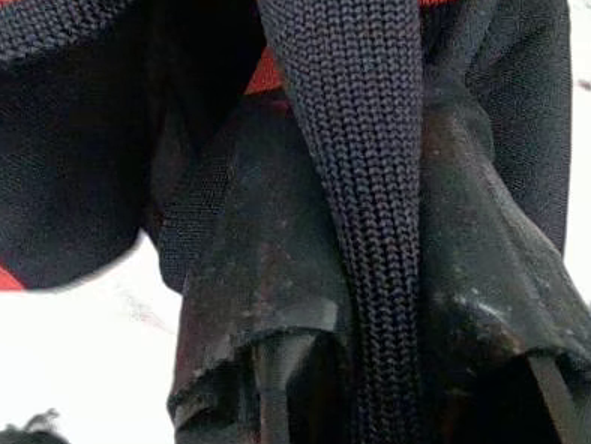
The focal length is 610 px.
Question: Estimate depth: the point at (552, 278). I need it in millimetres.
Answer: ~59 millimetres

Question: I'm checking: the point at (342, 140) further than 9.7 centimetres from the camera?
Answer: no

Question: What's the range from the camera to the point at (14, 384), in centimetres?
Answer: ~66 centimetres

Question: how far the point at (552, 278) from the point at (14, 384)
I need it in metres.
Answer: ~0.70 metres

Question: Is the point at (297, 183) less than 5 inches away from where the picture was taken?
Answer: yes

